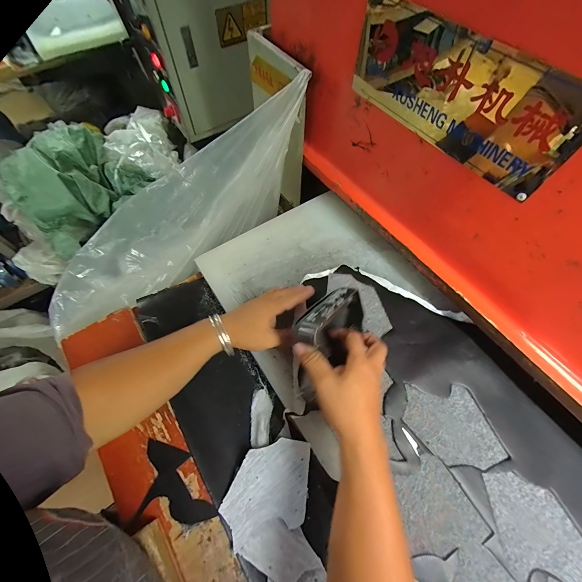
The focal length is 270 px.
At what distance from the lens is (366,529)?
242 mm

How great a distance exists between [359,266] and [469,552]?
0.400 m

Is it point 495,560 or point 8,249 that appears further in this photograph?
point 8,249

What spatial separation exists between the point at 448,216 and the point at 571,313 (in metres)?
0.177

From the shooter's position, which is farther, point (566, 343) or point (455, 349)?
point (455, 349)

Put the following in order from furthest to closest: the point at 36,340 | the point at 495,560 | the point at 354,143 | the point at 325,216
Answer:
the point at 36,340 > the point at 325,216 > the point at 354,143 > the point at 495,560

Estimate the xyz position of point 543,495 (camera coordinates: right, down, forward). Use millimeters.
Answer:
(319, 258, 344)

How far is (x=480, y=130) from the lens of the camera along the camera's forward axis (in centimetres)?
29.2

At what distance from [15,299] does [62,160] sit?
59.5 centimetres

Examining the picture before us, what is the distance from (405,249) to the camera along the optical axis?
451mm

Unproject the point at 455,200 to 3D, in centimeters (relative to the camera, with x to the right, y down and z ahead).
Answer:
(21.5, -11.9, 35.6)

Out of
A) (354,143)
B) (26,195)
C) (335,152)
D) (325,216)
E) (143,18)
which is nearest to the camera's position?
(354,143)

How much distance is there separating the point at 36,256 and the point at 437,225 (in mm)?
1064

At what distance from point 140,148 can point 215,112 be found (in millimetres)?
286

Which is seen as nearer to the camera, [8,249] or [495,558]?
[495,558]

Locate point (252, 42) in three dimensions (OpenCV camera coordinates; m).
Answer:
(-0.065, -0.422, 0.464)

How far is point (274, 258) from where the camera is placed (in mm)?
500

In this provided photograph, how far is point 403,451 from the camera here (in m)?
0.364

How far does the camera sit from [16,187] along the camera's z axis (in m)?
0.808

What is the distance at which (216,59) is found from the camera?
810mm

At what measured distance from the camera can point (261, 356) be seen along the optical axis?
16.14 inches

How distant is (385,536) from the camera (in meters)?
0.238

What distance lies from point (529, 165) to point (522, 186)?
2.2 cm
